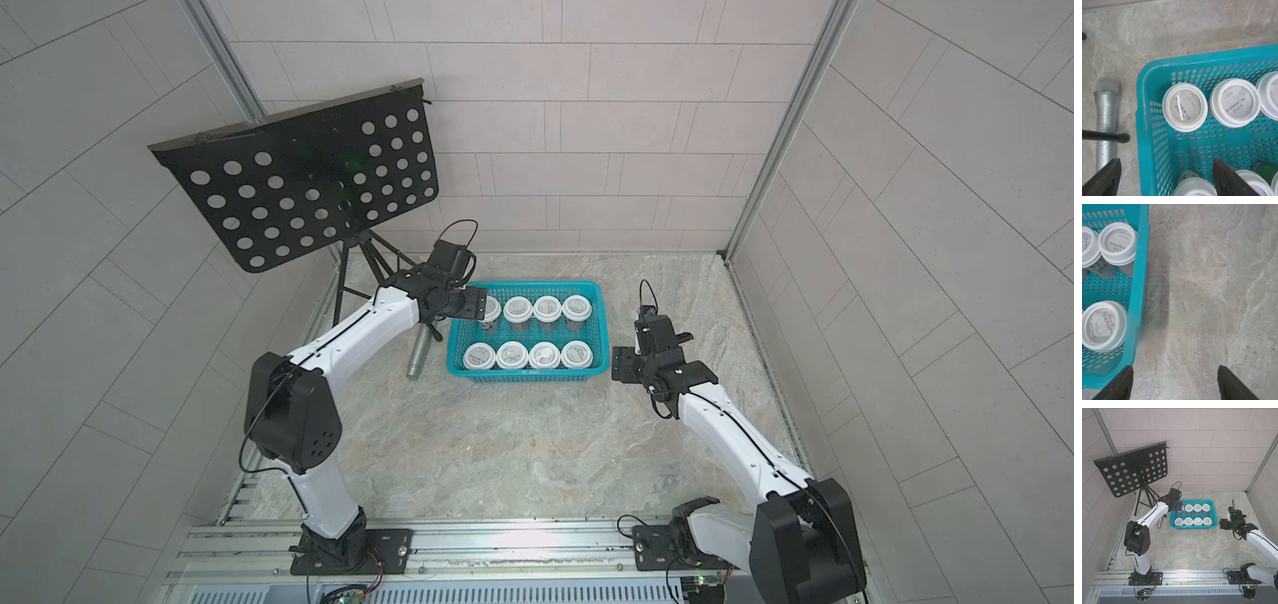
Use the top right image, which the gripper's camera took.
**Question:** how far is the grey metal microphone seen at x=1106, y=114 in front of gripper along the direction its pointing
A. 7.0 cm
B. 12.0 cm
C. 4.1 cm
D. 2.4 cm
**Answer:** B

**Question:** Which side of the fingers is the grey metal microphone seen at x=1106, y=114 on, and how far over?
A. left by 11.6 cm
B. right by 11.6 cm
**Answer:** A

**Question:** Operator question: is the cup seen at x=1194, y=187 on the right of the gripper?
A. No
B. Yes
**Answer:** B

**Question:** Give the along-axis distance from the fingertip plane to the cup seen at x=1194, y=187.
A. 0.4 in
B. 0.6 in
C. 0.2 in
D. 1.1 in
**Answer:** D

